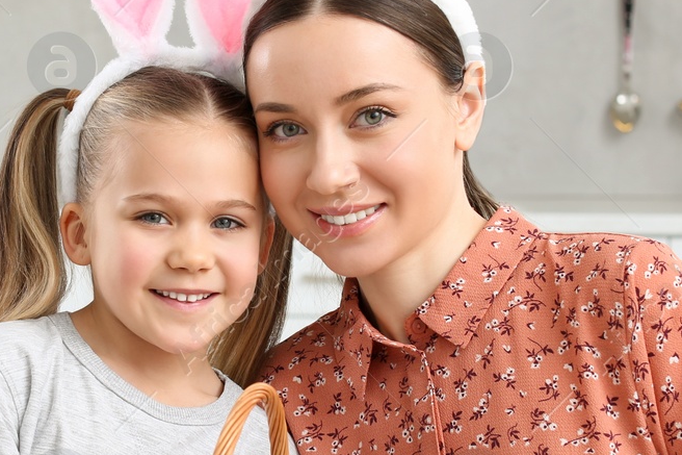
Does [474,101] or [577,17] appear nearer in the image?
[474,101]

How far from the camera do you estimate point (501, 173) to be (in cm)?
379

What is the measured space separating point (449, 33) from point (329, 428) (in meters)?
0.43

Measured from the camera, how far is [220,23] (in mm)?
1692

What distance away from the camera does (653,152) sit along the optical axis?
12.5ft

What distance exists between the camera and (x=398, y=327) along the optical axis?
1.62 m

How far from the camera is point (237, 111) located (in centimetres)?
158

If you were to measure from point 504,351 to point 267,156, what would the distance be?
311mm

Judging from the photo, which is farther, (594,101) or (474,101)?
(594,101)

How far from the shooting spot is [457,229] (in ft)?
5.35

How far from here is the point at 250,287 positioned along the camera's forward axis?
5.11ft

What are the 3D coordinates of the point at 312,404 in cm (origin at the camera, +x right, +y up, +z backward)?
(-3, -19, -163)

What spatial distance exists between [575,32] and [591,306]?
236 centimetres

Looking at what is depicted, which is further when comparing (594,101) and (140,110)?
(594,101)

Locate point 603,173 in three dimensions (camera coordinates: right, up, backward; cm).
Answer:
(65, 13, -379)

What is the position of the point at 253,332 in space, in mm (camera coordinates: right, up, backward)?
(-103, -123, -1769)

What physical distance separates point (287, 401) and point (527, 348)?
28cm

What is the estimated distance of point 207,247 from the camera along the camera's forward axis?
59.6 inches

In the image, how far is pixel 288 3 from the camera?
1528mm

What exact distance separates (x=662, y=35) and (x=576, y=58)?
0.22 metres

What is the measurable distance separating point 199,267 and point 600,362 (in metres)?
0.41
